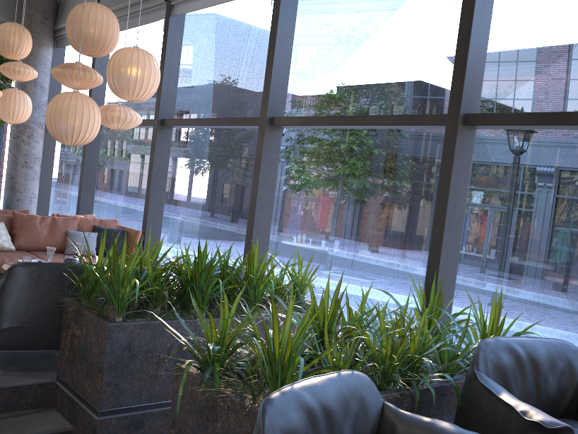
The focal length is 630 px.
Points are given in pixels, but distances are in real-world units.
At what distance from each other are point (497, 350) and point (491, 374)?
0.43 feet

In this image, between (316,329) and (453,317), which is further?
(453,317)

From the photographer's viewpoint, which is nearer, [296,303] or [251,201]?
[296,303]

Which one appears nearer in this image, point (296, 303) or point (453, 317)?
point (453, 317)

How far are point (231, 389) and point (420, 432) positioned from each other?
754 millimetres

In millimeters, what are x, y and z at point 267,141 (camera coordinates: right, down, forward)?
(-192, -673, 5621)

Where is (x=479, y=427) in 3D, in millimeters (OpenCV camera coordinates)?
(836, 923, 2727)

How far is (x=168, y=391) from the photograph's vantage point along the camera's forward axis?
3826 mm

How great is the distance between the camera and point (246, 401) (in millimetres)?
2532

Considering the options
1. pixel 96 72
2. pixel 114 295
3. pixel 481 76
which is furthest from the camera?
pixel 96 72

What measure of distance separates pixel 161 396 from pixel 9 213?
4343mm

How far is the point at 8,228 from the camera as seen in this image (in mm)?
6964

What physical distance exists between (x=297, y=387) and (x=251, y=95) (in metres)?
4.35

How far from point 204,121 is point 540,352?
433cm

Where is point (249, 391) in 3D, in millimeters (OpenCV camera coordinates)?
(-172, 754, 2698)

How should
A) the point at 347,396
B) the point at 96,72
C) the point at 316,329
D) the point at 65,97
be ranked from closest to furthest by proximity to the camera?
the point at 347,396, the point at 316,329, the point at 65,97, the point at 96,72

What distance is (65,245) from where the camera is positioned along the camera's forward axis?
23.2 ft

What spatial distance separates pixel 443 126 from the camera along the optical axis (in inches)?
165

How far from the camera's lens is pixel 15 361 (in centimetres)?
437

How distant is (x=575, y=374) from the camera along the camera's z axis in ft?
10.3

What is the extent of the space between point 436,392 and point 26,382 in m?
2.56

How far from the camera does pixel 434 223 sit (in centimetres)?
408

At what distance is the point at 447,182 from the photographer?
4022 millimetres
